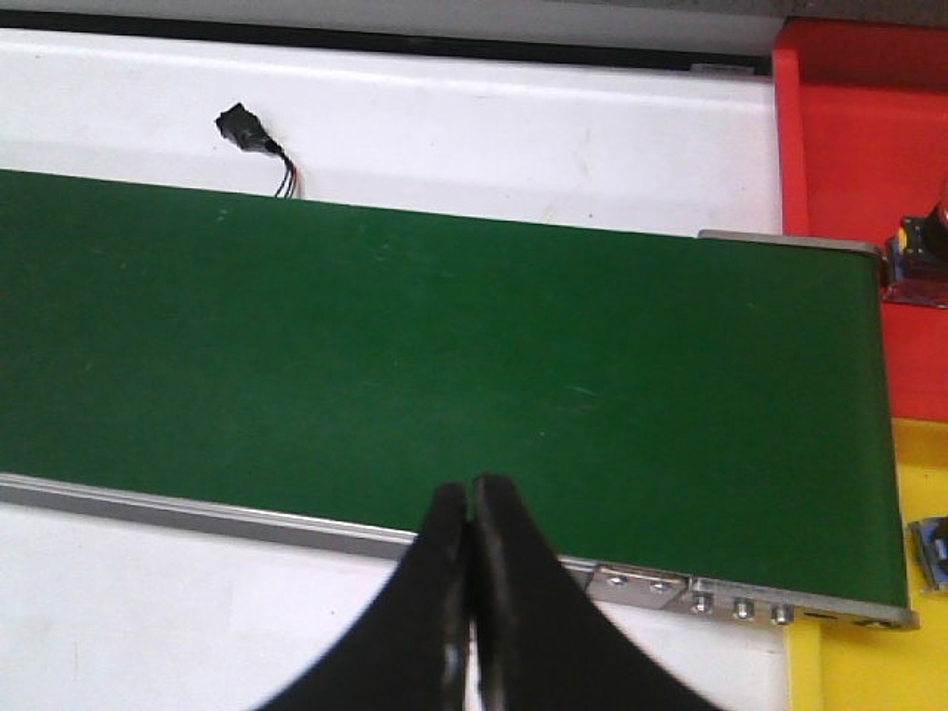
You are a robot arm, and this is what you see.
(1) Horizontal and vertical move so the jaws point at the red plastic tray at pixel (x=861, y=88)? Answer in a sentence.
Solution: You point straight at the red plastic tray at pixel (x=861, y=88) after moving 23.4 cm right and 5.6 cm up.
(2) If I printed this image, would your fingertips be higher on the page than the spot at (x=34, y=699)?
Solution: Yes.
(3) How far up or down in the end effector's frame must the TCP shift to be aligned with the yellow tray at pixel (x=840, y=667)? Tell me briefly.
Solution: It's 17.0 cm down in the gripper's frame.
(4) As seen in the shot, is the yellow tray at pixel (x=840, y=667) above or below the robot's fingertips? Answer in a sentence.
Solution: In the shot, the yellow tray at pixel (x=840, y=667) is below the robot's fingertips.
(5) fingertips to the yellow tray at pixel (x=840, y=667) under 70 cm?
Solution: Yes
